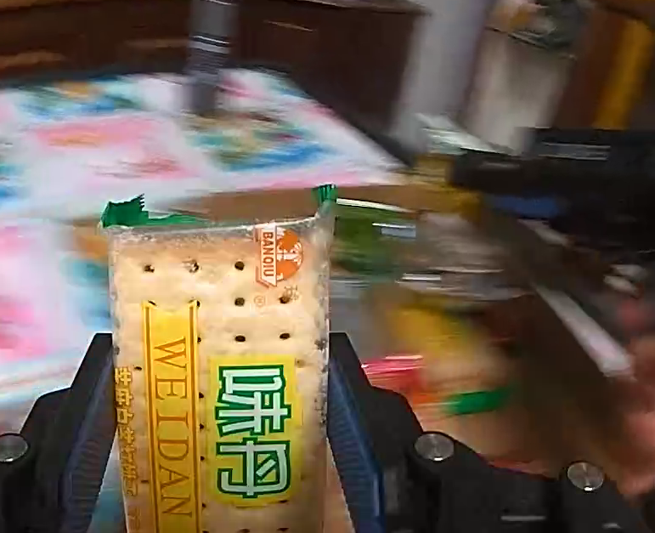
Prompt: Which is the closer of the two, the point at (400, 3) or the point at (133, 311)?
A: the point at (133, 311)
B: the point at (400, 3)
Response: A

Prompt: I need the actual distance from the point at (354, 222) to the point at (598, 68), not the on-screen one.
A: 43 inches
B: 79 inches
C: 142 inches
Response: A

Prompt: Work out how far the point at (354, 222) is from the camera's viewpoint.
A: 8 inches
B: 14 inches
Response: B

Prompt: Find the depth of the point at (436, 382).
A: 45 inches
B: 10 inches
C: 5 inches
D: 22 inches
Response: B

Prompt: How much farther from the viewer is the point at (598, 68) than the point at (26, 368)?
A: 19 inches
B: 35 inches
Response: B

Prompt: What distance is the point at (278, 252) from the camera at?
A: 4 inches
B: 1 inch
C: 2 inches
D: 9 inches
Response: A

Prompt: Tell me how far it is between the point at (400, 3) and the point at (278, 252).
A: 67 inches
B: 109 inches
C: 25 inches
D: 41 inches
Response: A

